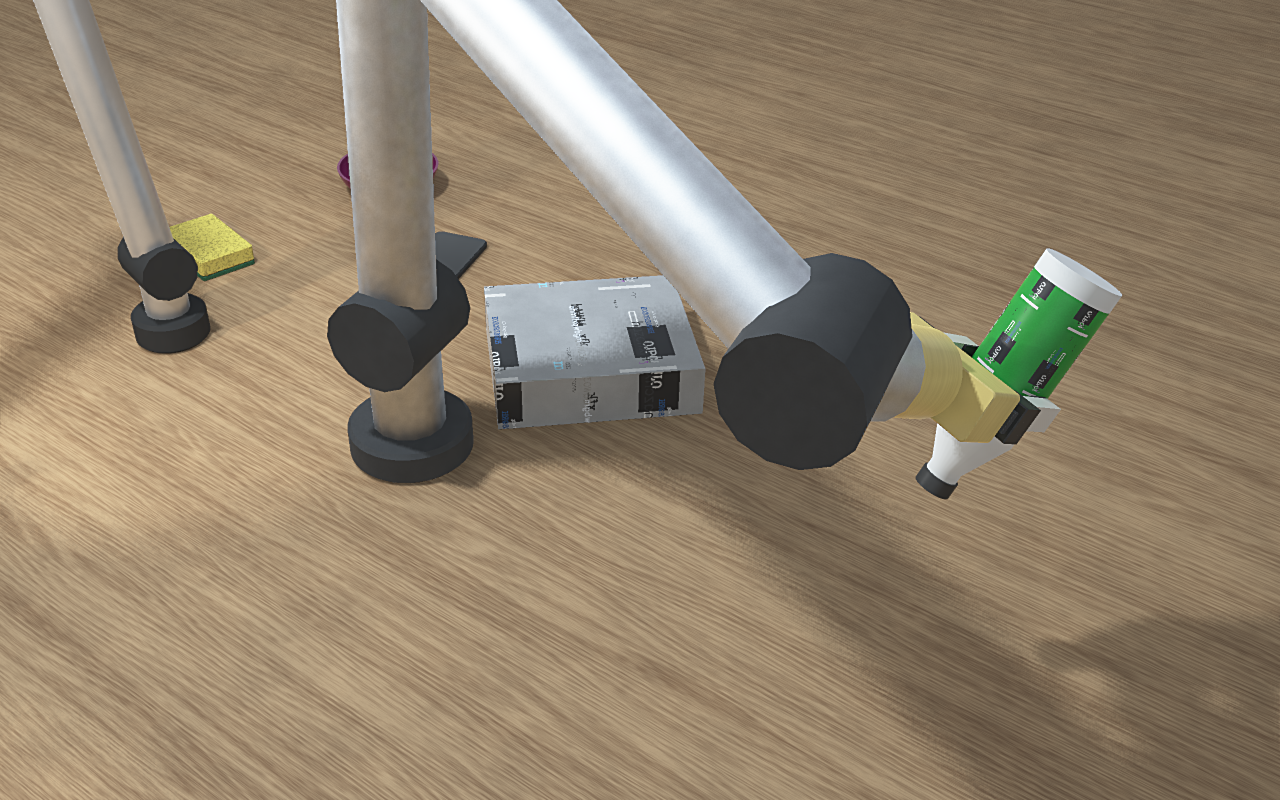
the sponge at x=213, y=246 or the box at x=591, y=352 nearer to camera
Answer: The box
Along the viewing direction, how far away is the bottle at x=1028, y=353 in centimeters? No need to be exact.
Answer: Approx. 94 cm
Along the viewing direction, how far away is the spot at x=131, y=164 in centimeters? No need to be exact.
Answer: Approx. 129 cm
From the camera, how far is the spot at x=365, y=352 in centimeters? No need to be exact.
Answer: Approx. 117 cm
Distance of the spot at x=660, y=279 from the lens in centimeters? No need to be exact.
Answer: Approx. 145 cm
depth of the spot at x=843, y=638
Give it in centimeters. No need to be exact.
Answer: Approx. 110 cm
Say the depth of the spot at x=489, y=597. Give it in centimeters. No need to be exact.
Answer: Approx. 112 cm
